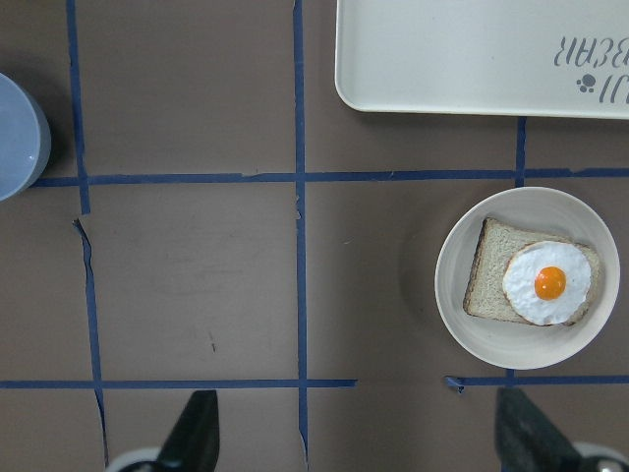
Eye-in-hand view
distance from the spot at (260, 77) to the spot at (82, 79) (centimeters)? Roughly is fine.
19 centimeters.
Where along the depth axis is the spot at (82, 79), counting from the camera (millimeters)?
492 millimeters.
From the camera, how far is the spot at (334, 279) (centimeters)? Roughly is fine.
52 centimeters.
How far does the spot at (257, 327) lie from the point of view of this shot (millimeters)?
525 millimeters.
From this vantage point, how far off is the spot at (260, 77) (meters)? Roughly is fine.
0.49 meters.
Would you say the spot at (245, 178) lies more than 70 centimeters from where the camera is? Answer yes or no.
No.
